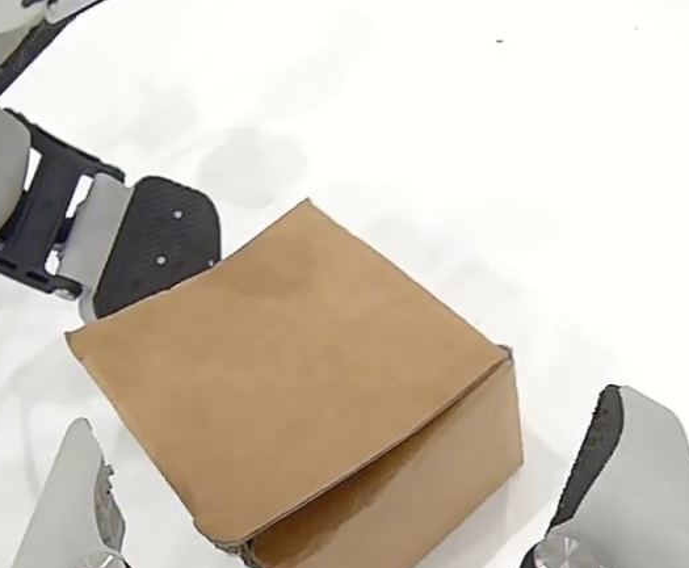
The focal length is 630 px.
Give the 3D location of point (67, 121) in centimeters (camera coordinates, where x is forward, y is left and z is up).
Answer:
(39.6, 16.8, 9.5)

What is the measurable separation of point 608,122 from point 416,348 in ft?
0.564

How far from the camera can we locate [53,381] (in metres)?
0.294

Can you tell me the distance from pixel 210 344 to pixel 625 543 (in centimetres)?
10.4

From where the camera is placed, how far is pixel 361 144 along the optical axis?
30.4 centimetres

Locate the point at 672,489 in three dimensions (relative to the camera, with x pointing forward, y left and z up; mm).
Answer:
(84, -46, -29)

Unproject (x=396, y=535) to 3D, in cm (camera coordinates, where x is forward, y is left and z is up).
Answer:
(16.2, -1.2, -6.8)

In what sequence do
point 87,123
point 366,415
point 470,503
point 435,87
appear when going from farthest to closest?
point 87,123
point 435,87
point 470,503
point 366,415

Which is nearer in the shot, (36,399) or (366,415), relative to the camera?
(366,415)

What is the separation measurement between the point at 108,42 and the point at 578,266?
33.2 centimetres

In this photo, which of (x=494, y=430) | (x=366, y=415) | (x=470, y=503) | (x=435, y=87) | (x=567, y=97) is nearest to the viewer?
(x=366, y=415)

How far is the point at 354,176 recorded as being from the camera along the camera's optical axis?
296mm

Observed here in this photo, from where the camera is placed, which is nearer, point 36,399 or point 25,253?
point 25,253

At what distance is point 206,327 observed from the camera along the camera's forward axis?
15.7 cm

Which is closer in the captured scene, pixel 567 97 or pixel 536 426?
pixel 536 426

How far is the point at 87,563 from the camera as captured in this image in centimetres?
8.4

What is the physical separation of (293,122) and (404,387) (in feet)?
0.724

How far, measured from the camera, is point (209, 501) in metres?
0.123

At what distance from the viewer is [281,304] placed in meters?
0.158

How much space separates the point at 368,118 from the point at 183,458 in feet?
0.719

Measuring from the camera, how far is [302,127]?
12.76 inches

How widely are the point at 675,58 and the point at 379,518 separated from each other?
9.14 inches

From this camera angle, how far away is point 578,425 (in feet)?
0.671
